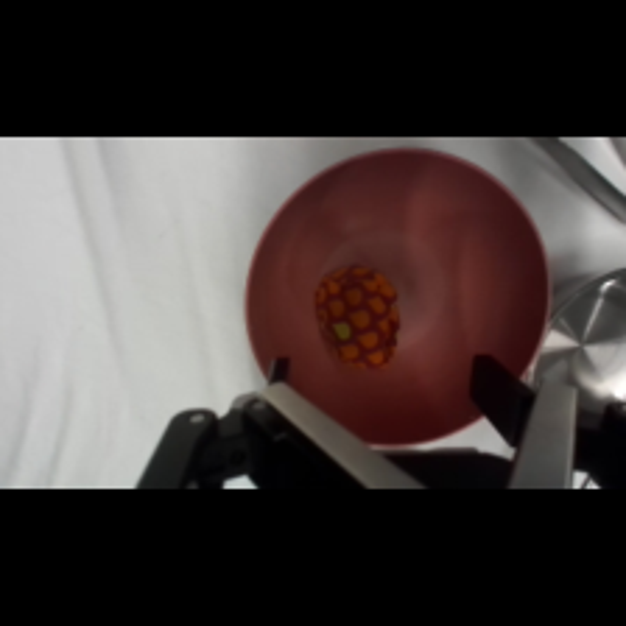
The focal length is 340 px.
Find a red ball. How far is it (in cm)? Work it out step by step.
Position in the image: (359, 317)
Endpoints: (357, 266), (357, 367)
Size in the image = 367 − 266 = 101 px
Actual size ≈ 6.6 cm
Depth = focal length × actual size ÷ size in the image = 340 × 6.6 ÷ 101 = 22.2 cm
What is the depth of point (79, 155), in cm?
23.4
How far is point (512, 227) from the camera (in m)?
0.196
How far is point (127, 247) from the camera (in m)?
0.246
